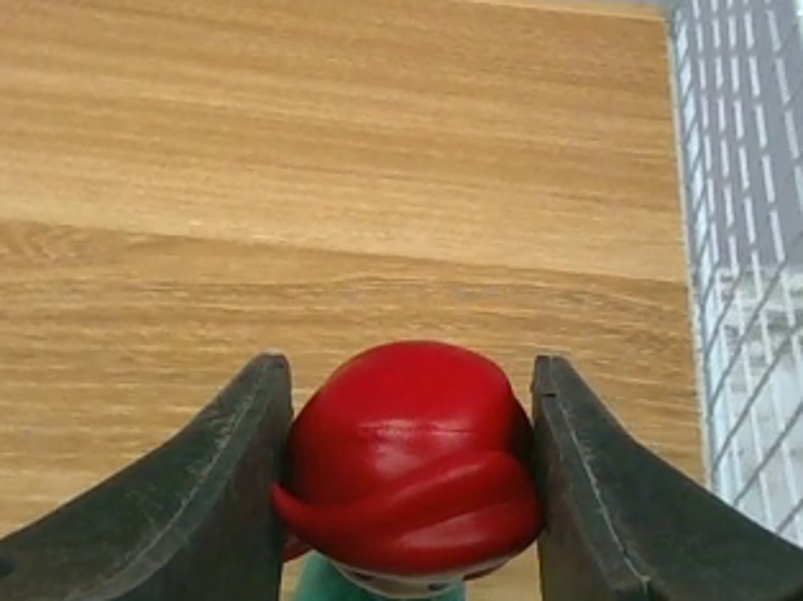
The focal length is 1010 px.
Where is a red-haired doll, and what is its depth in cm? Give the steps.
Pixel: (410, 492)
Edges: (304, 410), (489, 572)
Apparent size = √((489 − 304)² + (572 − 410)²) = 246 px
Actual size ≈ 3.2 cm
Distance = focal length × actual size / apparent size = 1010 × 3.2 / 246 = 13.1 cm
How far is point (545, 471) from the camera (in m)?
0.116
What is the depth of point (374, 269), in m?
0.220
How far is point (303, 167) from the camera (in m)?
0.236
